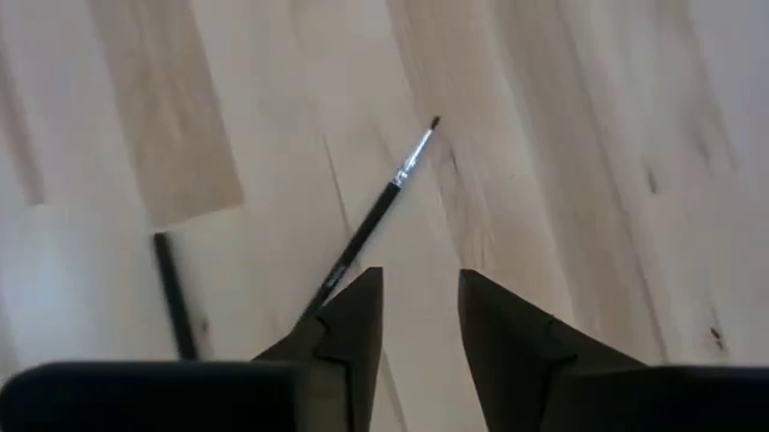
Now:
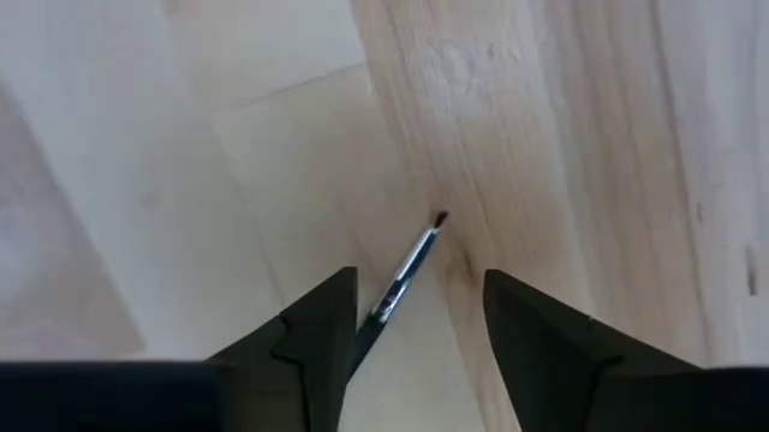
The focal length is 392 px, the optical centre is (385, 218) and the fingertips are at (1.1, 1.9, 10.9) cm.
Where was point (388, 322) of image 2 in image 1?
[401, 188]
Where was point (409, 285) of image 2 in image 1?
[414, 166]
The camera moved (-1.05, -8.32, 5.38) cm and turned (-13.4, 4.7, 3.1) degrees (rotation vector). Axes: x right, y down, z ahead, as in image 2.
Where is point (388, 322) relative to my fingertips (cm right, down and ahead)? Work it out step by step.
In image 1: (401, 188)
Lens distortion: small
With the camera's turn undone = (401, 188) rotated by (13.4, -4.7, -3.1) degrees = (364, 92)
Shift in y = 92 - 322 = -230 px
Pixels from centre = 92 - 218 = -126 px
Depth = (focal length * move down - pixels from centre * move ahead) / shift = (392 * (-8.32) - (-126) * 5.38) / (-230) = (-3261.44 - (-677.88)) / (-230) = -2583.56 / (-230) = 11.2 cm
Right of the camera = (x - centre x) * depth / focal length = (388 - 385) * 11.2 / 392 = 0.1 cm
Down from the camera = (y - centre y) * depth / focal length = (322 - 218) * 11.2 / 392 = 3.0 cm
From the fingertips = (right, down, depth) - fingertips = (0.1, 3.0, 11.2) - (1.1, 1.9, 10.9) = (-1.0, 1.1, 0.3) cm
Between the fingers? maybe
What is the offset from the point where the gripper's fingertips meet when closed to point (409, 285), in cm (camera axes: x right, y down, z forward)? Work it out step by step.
In image 1: (414, 166)
Lens distortion: small
With the camera's turn undone = (414, 166) rotated by (13.4, -4.7, -3.1) degrees = (377, 67)
Shift in y = 67 - 285 = -218 px
Pixels from centre = 67 - 218 = -151 px
Depth = (focal length * move down - pixels from centre * move ahead) / shift = (392 * (-8.32) - (-151) * 5.38) / (-218) = (-3261.44 - (-812.38)) / (-218) = -2449.06 / (-218) = 11.2 cm
Right of the camera = (x - centre x) * depth / focal length = (409 - 385) * 11.2 / 392 = 0.7 cm
Down from the camera = (y - centre y) * depth / focal length = (285 - 218) * 11.2 / 392 = 1.9 cm
From the fingertips = (right, down, depth) - fingertips = (0.7, 1.9, 11.2) - (1.1, 1.9, 10.9) = (-0.4, 0.0, 0.3) cm
Between the fingers? yes
